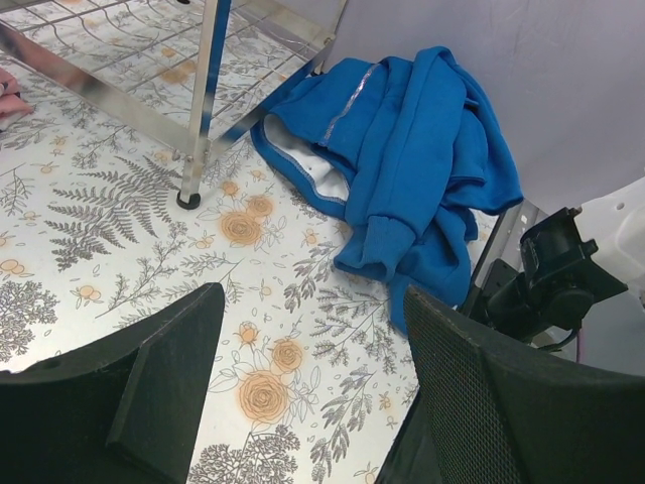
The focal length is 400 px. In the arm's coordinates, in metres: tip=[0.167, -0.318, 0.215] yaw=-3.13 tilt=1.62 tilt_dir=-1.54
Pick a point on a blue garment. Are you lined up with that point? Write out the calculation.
Blue garment: pixel (408, 130)
Going straight down, the gripper lands at: (213, 441)
Offset right in the picture ≈ 0.153 m
Offset up in the picture ≈ 0.340 m
Picture right, in the arm's axes = (cos(yaw), sin(yaw)) = (cos(-3.13), sin(-3.13)) = (-1.000, -0.012)
Picture up, in the arm's axes = (-sin(yaw), cos(yaw)) = (0.012, -1.000)
Move = offset right · picture right + offset up · picture up = 0.153 · (-1.000, -0.012) + 0.340 · (0.012, -1.000) = (-0.149, -0.342) m
New position = tip + move = (0.167, -0.318) + (-0.149, -0.342) = (0.018, -0.660) m
Length of the move = √((-0.149)² + (-0.342)²) = 0.373 m
Lined up (within 0.02 m)? 0.373 ≥ 0.02, so no
